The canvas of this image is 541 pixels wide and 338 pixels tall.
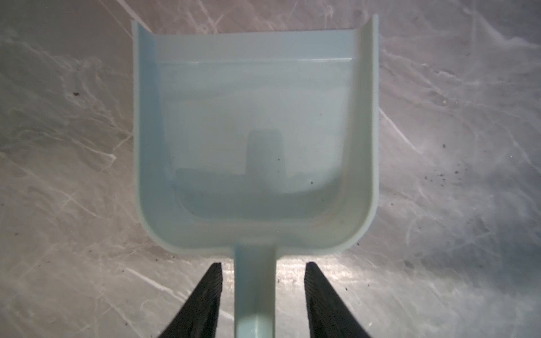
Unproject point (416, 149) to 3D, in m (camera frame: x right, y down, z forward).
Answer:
(0.093, -0.010, 0.115)

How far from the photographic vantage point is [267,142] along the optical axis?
0.377 feet

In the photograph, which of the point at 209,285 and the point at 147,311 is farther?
the point at 147,311

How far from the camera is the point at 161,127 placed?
11.3 cm

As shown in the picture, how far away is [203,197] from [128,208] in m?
0.047

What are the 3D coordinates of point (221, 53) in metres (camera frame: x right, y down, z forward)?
(-0.025, -0.062, 0.111)

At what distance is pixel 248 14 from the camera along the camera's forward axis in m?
0.110

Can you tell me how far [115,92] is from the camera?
0.113 m

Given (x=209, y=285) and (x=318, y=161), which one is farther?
(x=318, y=161)

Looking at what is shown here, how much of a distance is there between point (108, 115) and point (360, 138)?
5.97 inches

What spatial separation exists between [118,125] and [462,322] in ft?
0.813

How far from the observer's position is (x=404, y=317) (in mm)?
123

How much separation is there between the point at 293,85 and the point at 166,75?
75 millimetres

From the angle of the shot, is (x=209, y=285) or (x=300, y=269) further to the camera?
(x=300, y=269)

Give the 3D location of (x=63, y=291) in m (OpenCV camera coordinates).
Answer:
(-0.129, 0.076, 0.122)

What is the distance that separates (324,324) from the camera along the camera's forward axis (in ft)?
0.218

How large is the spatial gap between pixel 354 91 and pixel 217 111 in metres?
0.082

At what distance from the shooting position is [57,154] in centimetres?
11.6

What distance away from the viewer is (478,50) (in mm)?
112

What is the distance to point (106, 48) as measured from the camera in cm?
11.1

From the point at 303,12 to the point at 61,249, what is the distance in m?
0.202
